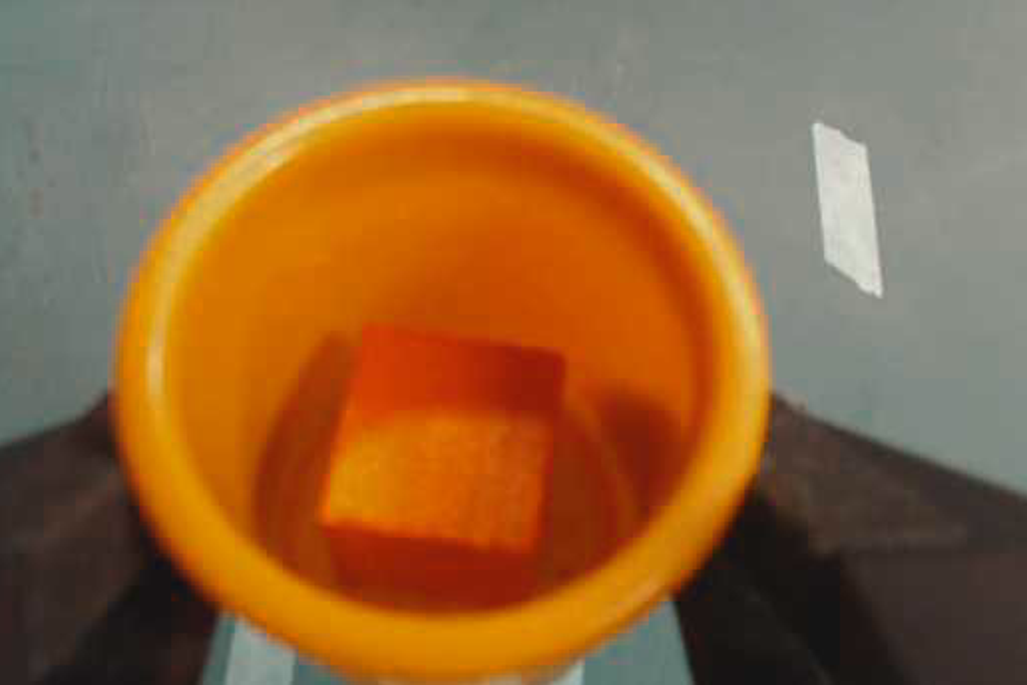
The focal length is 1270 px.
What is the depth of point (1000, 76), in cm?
29.8
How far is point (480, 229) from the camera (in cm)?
13.9
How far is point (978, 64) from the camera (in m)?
0.299
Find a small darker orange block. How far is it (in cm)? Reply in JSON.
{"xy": [432, 431], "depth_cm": 12.9}
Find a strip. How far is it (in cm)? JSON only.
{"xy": [844, 188], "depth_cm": 28.3}
